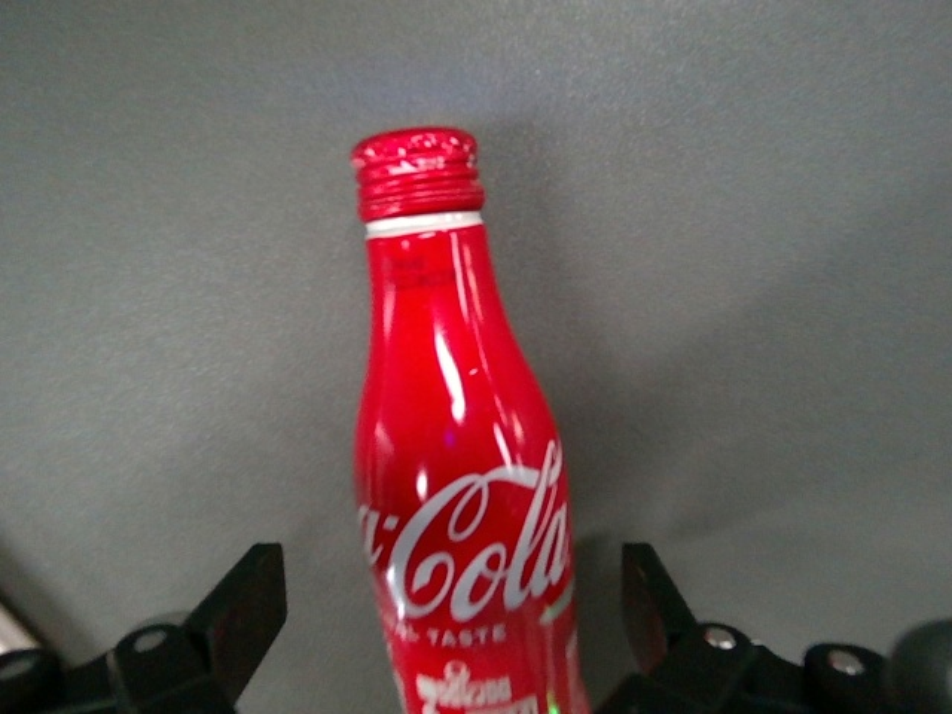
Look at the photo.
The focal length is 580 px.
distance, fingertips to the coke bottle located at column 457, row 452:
5.4 centimeters
